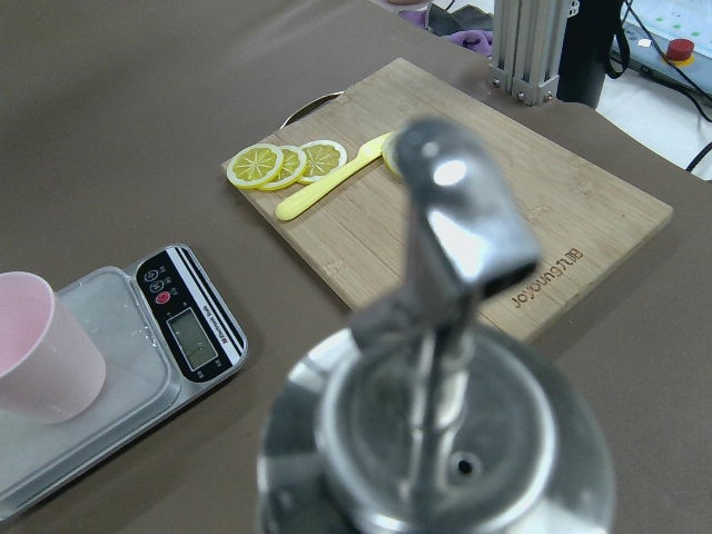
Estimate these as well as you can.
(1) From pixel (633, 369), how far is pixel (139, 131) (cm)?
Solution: 55.4
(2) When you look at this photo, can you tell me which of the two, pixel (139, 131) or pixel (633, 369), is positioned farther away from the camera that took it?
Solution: pixel (139, 131)
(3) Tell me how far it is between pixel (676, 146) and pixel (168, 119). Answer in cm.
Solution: 59.1
